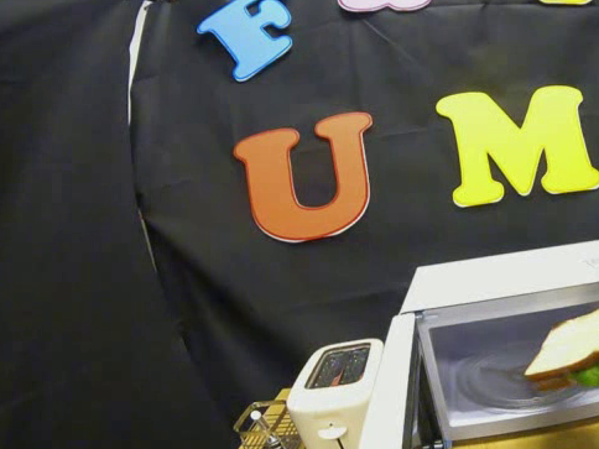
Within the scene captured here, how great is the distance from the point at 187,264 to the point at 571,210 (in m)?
0.852

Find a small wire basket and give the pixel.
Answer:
(272, 436)

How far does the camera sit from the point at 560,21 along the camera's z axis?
705 millimetres

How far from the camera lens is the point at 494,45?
2.480 ft

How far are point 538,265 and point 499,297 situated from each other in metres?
0.164

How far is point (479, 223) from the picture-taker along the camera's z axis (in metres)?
0.751

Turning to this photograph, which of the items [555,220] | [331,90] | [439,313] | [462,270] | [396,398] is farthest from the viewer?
[331,90]

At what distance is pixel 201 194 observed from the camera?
0.881 meters

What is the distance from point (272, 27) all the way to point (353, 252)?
0.668 metres

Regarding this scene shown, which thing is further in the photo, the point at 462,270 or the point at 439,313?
the point at 462,270

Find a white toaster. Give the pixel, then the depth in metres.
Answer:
(336, 391), 0.426 metres

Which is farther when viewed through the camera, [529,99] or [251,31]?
[251,31]

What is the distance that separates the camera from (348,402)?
40.2 centimetres

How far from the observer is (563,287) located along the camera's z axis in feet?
1.168

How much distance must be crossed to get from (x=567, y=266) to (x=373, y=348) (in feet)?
1.013

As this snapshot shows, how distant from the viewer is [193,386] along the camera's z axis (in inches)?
31.99

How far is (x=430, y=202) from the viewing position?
780 millimetres

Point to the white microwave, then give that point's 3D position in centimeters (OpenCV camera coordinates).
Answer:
(531, 280), at (28.0, 7.2, 41.6)

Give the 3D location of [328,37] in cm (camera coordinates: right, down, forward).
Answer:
(1.9, -50.2, 85.5)

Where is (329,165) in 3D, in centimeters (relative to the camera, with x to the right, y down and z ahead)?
(5.8, -14.1, 83.3)
